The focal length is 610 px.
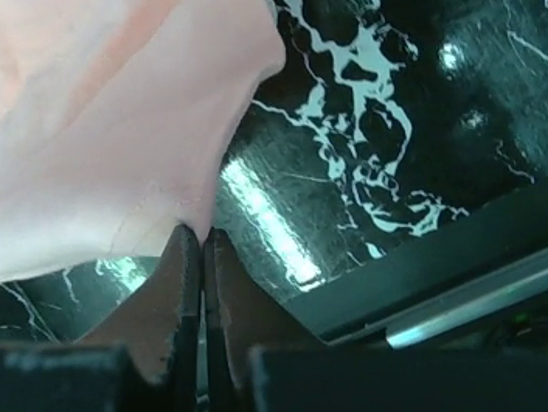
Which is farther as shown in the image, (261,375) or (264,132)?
(264,132)

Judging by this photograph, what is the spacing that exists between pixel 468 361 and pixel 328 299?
1.046 ft

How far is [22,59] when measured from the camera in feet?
1.102

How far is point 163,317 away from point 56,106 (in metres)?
0.285

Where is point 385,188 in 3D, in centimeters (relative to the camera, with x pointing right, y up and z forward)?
(5.6, 0.9, 31.9)

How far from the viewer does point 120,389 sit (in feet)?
0.126

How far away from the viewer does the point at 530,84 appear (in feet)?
0.940

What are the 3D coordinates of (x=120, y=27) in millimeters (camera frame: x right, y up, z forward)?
(-83, 97, 317)

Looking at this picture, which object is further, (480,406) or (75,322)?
(75,322)

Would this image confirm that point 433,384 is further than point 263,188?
No

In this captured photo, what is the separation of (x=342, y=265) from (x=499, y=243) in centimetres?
8.0

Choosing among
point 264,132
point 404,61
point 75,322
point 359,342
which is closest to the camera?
point 404,61

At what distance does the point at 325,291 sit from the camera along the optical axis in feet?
1.148

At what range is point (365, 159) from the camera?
0.316 m

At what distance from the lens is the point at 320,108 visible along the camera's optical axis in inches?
12.23

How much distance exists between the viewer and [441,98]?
0.297 metres

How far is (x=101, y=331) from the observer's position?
8.5cm

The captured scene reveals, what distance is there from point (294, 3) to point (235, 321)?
0.234 m

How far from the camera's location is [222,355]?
7.7 centimetres

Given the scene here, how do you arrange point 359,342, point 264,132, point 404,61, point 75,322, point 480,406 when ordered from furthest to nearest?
1. point 75,322
2. point 359,342
3. point 264,132
4. point 404,61
5. point 480,406

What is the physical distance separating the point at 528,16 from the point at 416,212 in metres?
0.106

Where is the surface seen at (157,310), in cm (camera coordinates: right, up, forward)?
(-1.8, -1.6, 9.4)

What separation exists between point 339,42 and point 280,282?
138mm
